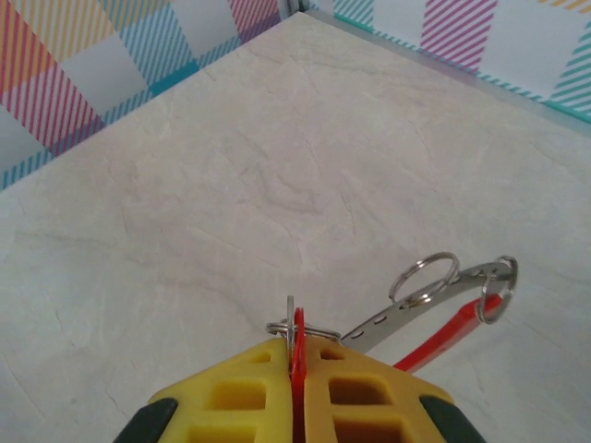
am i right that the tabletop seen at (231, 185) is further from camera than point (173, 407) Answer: yes
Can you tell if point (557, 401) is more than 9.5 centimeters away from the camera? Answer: yes
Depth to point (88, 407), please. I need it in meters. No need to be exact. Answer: 0.29 meters
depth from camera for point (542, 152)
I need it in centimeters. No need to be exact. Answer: 34 centimeters
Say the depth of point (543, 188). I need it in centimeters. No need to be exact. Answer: 32 centimeters
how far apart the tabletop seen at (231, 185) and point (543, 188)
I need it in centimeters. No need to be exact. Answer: 30 centimeters
